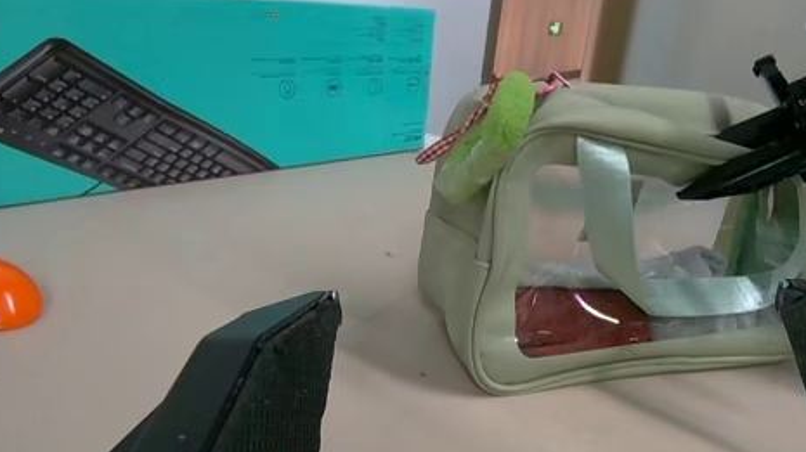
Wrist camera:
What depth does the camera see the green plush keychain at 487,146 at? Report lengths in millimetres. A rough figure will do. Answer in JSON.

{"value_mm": 326}

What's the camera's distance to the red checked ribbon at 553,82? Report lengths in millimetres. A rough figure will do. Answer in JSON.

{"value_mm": 358}

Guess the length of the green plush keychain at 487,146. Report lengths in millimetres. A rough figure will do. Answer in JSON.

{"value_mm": 73}

